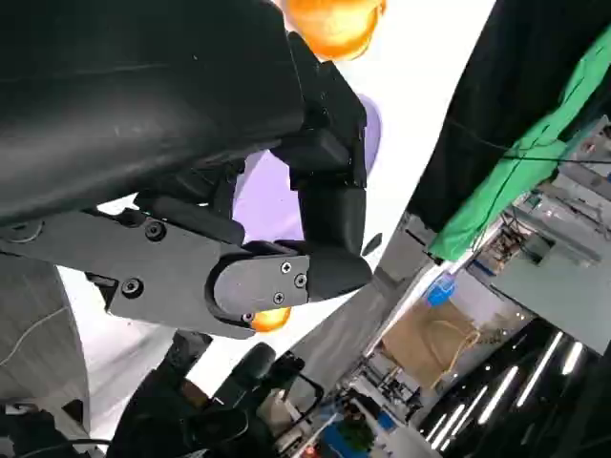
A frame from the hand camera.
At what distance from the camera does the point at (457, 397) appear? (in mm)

About 5143 millimetres.

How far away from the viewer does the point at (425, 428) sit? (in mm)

About 5138 millimetres.

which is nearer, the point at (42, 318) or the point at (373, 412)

The point at (42, 318).

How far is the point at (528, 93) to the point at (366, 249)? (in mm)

About 413 millimetres.

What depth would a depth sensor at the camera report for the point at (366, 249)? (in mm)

About 716 millimetres.

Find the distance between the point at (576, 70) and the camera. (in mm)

About 609 millimetres.

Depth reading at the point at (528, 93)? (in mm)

About 681 millimetres.

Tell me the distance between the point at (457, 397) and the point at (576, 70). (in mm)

About 5453 millimetres.

